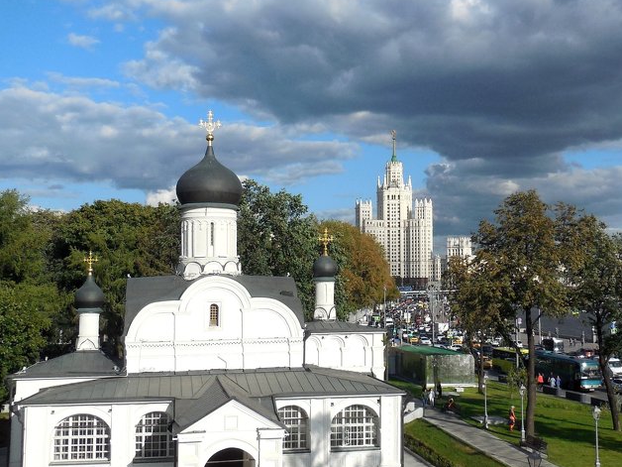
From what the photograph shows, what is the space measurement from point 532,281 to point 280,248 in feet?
64.8

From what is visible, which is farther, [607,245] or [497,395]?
[497,395]

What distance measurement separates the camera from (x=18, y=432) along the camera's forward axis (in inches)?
1143

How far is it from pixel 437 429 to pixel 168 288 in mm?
14654

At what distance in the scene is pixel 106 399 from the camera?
1030 inches

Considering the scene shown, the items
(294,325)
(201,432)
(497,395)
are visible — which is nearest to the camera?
(201,432)

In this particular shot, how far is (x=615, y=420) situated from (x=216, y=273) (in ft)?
67.3

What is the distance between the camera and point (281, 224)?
4691 centimetres

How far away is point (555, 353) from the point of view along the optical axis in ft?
195

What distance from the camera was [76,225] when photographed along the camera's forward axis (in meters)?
51.8

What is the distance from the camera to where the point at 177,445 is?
24.2 meters

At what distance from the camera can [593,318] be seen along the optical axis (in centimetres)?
3512

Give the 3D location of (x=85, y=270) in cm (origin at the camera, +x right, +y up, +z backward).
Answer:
(-1436, -232, -4896)

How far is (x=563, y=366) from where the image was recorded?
5165 cm

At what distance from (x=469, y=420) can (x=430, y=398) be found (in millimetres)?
5711

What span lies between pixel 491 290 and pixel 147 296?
46.7ft

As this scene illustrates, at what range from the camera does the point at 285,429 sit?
1005 inches

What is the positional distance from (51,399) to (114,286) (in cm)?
2280

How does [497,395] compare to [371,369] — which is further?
[497,395]

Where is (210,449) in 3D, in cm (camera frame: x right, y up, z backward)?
(-321, -696, -2460)

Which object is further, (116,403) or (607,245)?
(607,245)

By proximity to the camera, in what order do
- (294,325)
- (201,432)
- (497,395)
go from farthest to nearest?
(497,395) → (294,325) → (201,432)

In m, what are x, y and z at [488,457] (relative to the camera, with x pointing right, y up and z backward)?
(7.31, -9.19, -30.34)
